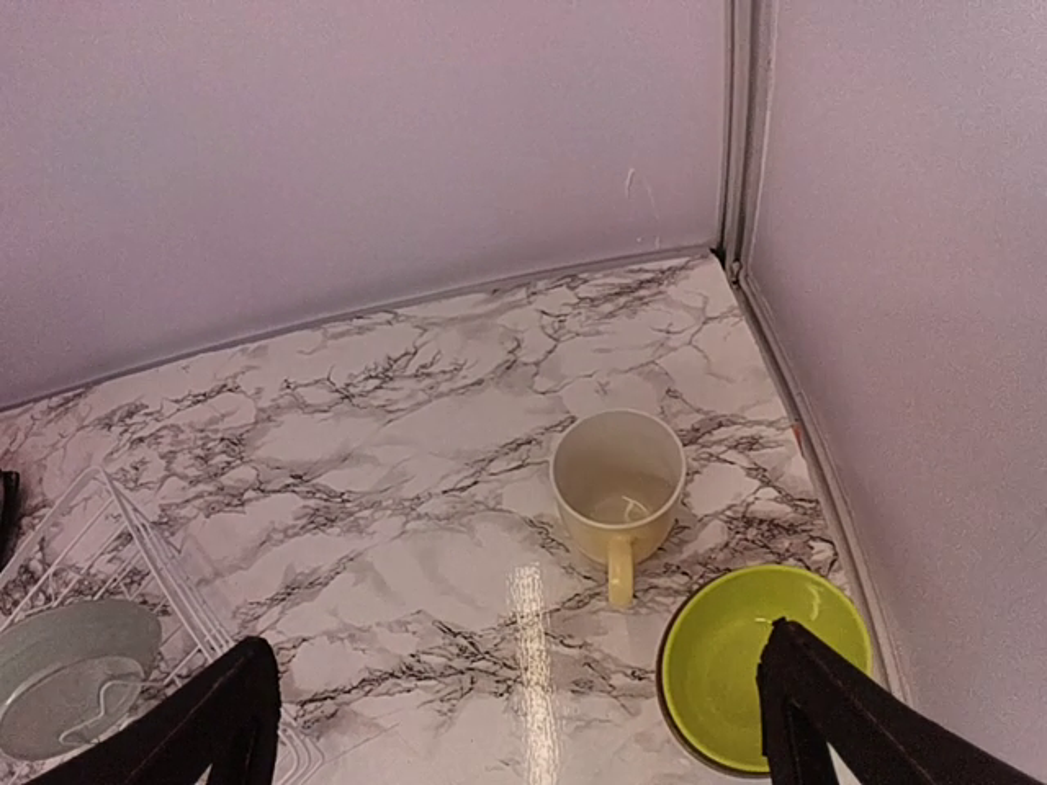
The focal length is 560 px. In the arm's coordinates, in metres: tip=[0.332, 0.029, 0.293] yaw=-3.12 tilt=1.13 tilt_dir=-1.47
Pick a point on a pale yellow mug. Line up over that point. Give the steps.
Pale yellow mug: pixel (619, 465)
Going straight down, the gripper lands at: (588, 738)
Offset right in the picture ≈ 0.035 m
Offset up in the picture ≈ 0.171 m
Picture right, in the arm's axes = (cos(yaw), sin(yaw)) = (cos(-3.12), sin(-3.12)) = (-1.000, -0.022)
Picture up, in the arm's axes = (-sin(yaw), cos(yaw)) = (0.022, -1.000)
Move = offset right × picture right + offset up × picture up = 0.035 × (-1.000, -0.022) + 0.171 × (0.022, -1.000) = (-0.031, -0.172) m
Goal = tip + move = (0.332, 0.029) + (-0.031, -0.172) = (0.301, -0.143) m
Length of the move = √((-0.031)² + (-0.172)²) = 0.175 m
Already lined up (within 0.02 m)? 0.175 ≥ 0.02, so no
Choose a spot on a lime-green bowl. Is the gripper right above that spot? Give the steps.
Lime-green bowl: pixel (714, 641)
Going straight down, the gripper lands at: (588, 738)
Offset right in the picture ≈ 0.077 m
Offset up in the picture ≈ 0.045 m
Picture right, in the arm's axes = (cos(yaw), sin(yaw)) = (cos(-3.12), sin(-3.12)) = (-1.000, -0.022)
Picture up, in the arm's axes = (-sin(yaw), cos(yaw)) = (0.022, -1.000)
Move = offset right × picture right + offset up × picture up = 0.077 × (-1.000, -0.022) + 0.045 × (0.022, -1.000) = (-0.076, -0.047) m
Goal = tip + move = (0.332, 0.029) + (-0.076, -0.047) = (0.256, -0.018) m
Length of the move = √((-0.076)² + (-0.047)²) = 0.089 m
Lined up (within 0.02 m)? 0.089 ≥ 0.02, so no
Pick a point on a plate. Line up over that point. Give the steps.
Plate: pixel (74, 661)
Going straight down, the gripper lands at: (588, 738)
Offset right in the picture ≈ -0.293 m
Offset up in the picture ≈ 0.005 m
Picture right, in the arm's axes = (cos(yaw), sin(yaw)) = (cos(-3.12), sin(-3.12)) = (-1.000, -0.022)
Picture up, in the arm's axes = (-sin(yaw), cos(yaw)) = (0.022, -1.000)
Move = offset right × picture right + offset up × picture up = -0.293 × (-1.000, -0.022) + 0.005 × (0.022, -1.000) = (0.293, 0.001) m
Goal = tip + move = (0.332, 0.029) + (0.293, 0.001) = (0.625, 0.030) m
Length of the move = √(0.293² + 0.001²) = 0.293 m
Already lined up (within 0.02 m)? 0.293 ≥ 0.02, so no
